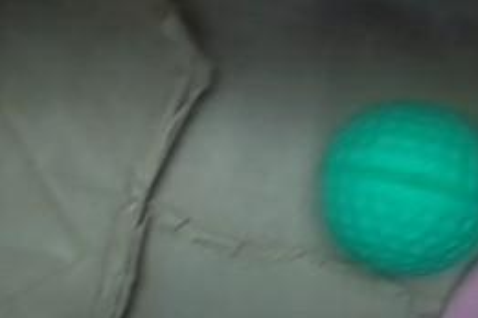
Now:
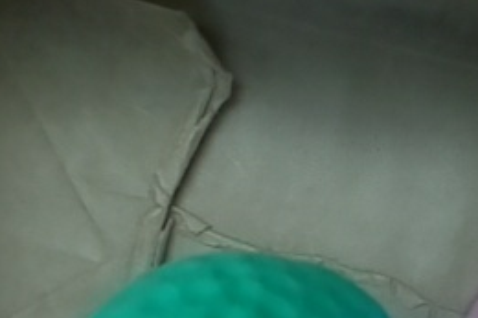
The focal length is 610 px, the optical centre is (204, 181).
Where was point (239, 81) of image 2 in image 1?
[219, 69]
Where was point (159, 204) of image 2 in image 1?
[135, 199]
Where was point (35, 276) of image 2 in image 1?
[6, 275]
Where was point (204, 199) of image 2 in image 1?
[182, 192]
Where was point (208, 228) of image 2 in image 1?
[186, 222]
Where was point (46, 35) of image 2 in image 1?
[12, 23]
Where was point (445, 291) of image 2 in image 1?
[425, 278]
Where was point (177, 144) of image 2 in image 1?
[152, 135]
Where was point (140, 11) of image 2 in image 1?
out of view
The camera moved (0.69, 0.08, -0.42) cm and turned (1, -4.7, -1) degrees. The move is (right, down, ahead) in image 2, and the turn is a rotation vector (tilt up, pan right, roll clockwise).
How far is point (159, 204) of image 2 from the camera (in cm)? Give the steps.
In image 1: (135, 199)
Lens distortion: small
Corrected for the turn = (135, 199) rotated by (-1, 4.7, 1) degrees = (185, 209)
Parallax in x = 185 - 159 = 26 px
Pixels from centre = 185 - 204 = -19 px
Depth = (focal length * move right - pixels from centre * move ahead) / parallax = (610 * 0.69 - (-19) * (-0.42)) / 26 = (420.9 - 7.98) / 26 = 412.92 / 26 = 15.9 cm
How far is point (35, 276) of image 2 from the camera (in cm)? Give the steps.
In image 1: (6, 275)
Lens distortion: small
Corrected for the turn = (6, 275) rotated by (-1, 4.7, 1) degrees = (58, 281)
Parallax in x = 58 - 35 = 23 px
Pixels from centre = 58 - 204 = -146 px
Depth = (focal length * move right - pixels from centre * move ahead) / parallax = (610 * 0.69 - (-146) * (-0.42)) / 23 = (420.9 - 61.32) / 23 = 359.58 / 23 = 15.6 cm
